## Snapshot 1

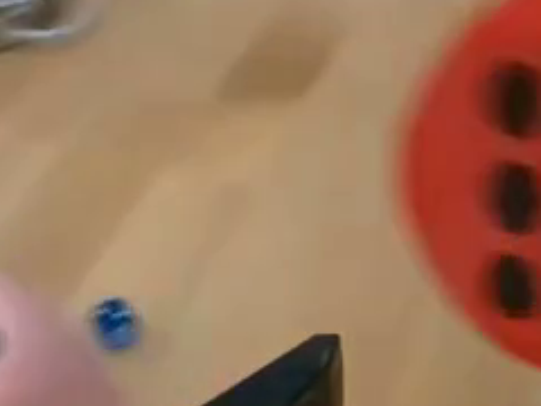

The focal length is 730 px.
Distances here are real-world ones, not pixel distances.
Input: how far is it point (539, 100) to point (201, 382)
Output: 0.187 meters.
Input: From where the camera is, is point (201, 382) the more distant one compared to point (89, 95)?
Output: No.
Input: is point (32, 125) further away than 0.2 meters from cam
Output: Yes.
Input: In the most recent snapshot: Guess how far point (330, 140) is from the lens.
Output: 0.398 meters.
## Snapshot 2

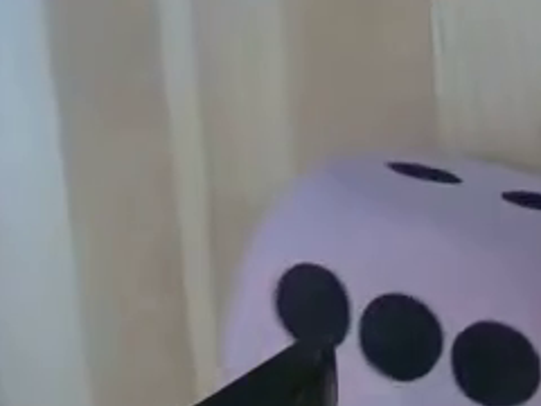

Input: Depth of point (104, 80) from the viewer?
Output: 0.276 meters.
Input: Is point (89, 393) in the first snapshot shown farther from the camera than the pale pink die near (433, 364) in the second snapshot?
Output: Yes.
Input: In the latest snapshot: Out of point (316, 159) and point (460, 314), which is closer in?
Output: Point (460, 314).
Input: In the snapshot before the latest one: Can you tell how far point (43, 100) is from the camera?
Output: 0.426 meters.
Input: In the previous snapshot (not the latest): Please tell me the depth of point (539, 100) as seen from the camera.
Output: 0.169 meters.
